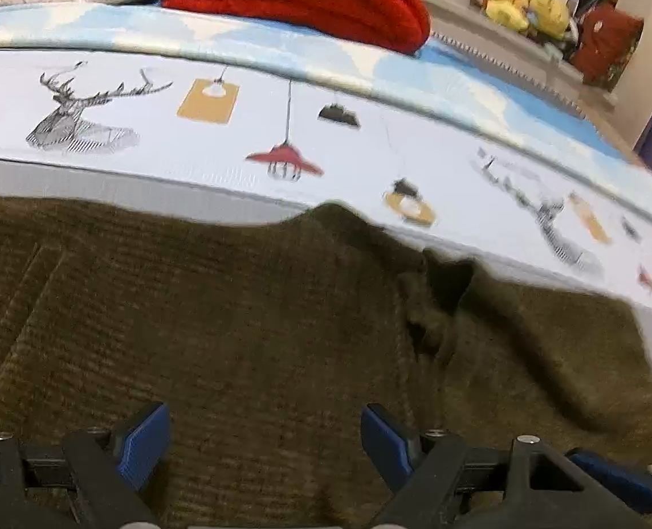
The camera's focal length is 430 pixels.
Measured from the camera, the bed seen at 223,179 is 37.3 centimeters away.
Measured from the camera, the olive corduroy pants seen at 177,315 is 23.7 centimeters away.
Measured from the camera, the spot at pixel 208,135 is 41.9 centimeters away.
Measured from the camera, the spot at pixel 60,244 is 22.3 centimeters away.
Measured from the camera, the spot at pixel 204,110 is 45.5 centimeters away.
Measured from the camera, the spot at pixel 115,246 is 24.7 centimeters away.
